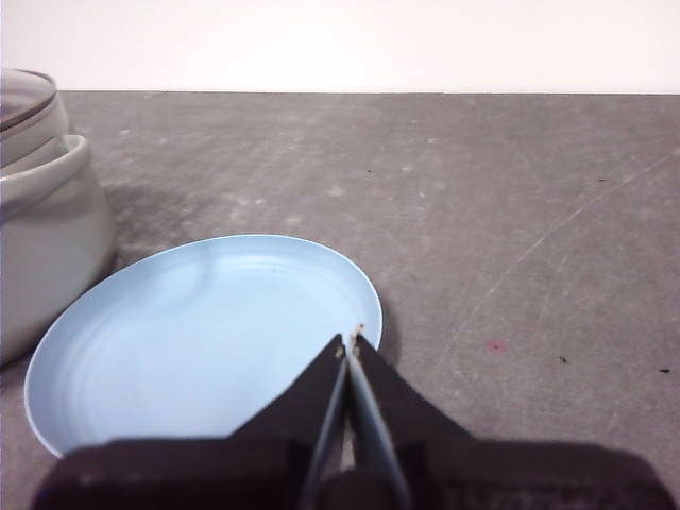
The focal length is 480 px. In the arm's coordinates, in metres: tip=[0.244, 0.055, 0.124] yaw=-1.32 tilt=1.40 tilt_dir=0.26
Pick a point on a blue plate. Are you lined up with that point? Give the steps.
Blue plate: pixel (191, 339)
Spot straight below the gripper: below the image
Error right in the image ≈ -0.104 m
Error up in the image ≈ 0.135 m
Image right, in the arm's axes = (cos(yaw), sin(yaw)) = (cos(-1.32), sin(-1.32)) = (0.248, -0.969)
Image up, in the arm's axes = (-sin(yaw), cos(yaw)) = (0.969, 0.248)
Move = error right * image right + error up * image up = -0.104 * (0.248, -0.969) + 0.135 * (0.969, 0.248) = (0.105, 0.134) m
Goal = tip + move = (0.244, 0.055) + (0.105, 0.134) = (0.349, 0.189) m
Distance to move = sqrt(0.105^2 + 0.134^2) = 0.170 m
Lined up (within 0.02 m)? 0.170 >= 0.02, so no
